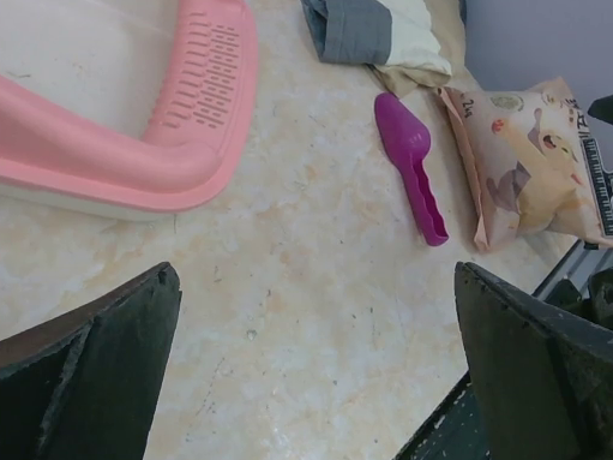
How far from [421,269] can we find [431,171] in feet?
0.496

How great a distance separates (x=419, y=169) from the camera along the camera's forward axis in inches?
22.68

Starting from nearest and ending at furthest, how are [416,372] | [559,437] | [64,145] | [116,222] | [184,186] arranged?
[559,437]
[64,145]
[184,186]
[116,222]
[416,372]

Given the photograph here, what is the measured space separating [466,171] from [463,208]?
0.219 feet

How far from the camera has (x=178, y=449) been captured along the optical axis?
352mm

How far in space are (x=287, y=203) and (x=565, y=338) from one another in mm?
413

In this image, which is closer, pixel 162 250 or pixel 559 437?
pixel 559 437

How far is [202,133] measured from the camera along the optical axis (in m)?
0.363

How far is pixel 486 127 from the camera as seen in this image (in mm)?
615

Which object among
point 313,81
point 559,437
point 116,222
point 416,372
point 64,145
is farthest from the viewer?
point 313,81

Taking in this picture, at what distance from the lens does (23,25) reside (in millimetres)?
429

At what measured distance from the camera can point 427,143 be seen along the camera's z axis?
0.583 m

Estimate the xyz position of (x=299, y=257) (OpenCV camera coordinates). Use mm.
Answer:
(-7, 27, 470)

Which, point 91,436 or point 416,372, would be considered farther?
point 416,372

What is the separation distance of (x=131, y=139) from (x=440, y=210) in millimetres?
404

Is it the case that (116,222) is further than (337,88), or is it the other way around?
(337,88)

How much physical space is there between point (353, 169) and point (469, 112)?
0.208 metres

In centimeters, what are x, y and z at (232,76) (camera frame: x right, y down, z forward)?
(-6.4, -13.3, 40.3)

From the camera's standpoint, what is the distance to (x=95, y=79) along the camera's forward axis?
0.442 meters

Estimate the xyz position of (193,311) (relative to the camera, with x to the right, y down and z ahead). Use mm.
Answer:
(-95, 69, 400)

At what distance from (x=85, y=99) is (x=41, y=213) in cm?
12.0

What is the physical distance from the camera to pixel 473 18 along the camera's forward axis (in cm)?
80.3

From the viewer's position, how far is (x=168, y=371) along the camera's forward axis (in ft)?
1.216
